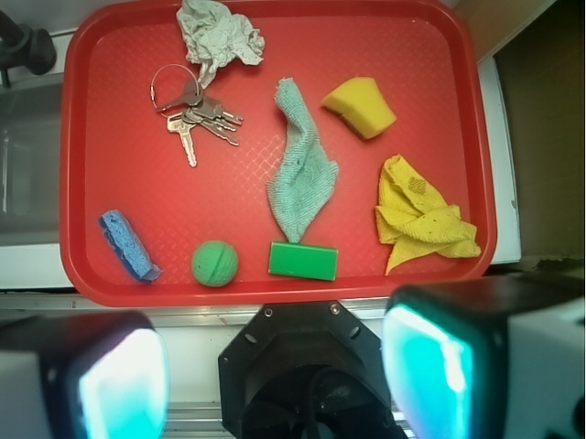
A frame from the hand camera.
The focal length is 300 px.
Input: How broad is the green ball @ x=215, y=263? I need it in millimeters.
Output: 39mm
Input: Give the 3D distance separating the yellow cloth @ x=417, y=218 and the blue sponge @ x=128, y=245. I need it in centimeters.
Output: 25.2cm
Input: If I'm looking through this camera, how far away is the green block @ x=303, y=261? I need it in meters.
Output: 0.265m
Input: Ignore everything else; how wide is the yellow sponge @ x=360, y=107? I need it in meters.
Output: 0.040m
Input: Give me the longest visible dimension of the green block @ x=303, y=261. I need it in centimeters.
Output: 6.0cm
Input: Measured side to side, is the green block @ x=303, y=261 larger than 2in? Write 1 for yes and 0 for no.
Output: 0
